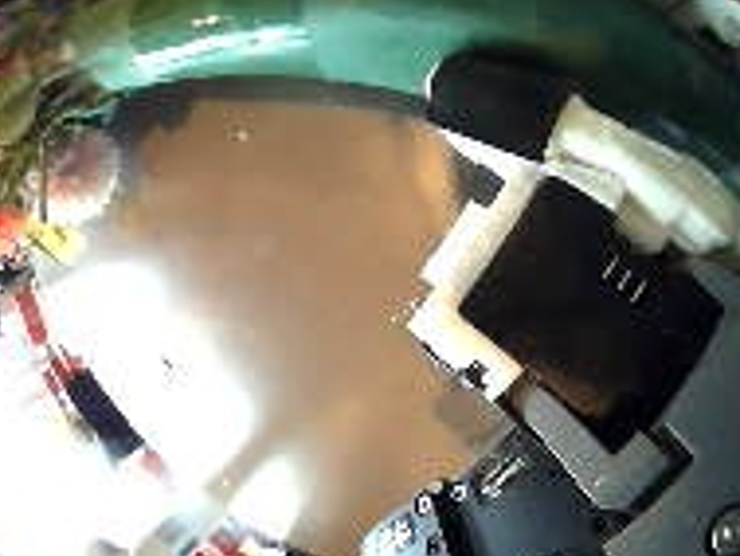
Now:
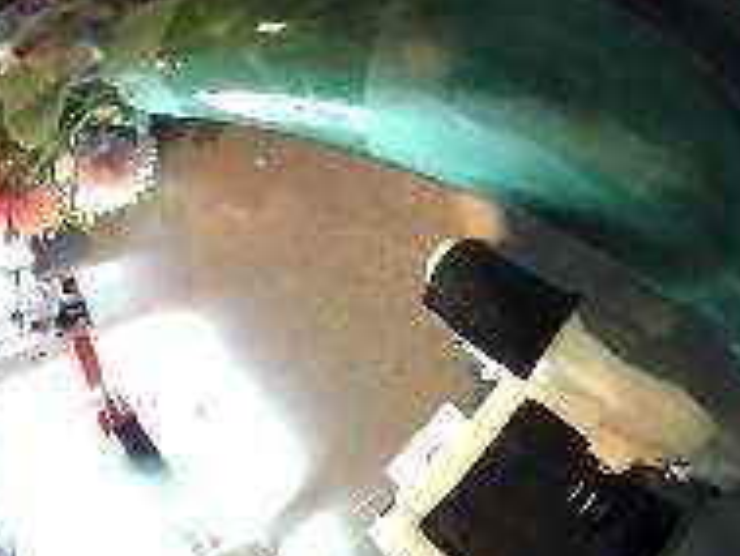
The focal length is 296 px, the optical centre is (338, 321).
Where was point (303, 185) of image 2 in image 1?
[276, 159]
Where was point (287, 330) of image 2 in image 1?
[255, 285]
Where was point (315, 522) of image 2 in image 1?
[280, 459]
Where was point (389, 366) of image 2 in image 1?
[345, 317]
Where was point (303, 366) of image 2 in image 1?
[269, 316]
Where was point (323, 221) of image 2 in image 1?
[293, 192]
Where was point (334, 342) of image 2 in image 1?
[298, 296]
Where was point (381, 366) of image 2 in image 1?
[338, 317]
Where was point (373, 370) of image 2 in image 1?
[331, 320]
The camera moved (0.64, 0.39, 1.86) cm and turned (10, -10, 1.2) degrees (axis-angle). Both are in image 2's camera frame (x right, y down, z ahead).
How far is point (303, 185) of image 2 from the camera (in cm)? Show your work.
Same point in image 1: (276, 159)
Lens distortion: too large to triangulate
Depth by eye ≈ 9.3 cm
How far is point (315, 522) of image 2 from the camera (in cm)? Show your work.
Same point in image 1: (280, 459)
Lens distortion: too large to triangulate
Depth by eye ≈ 17.1 cm
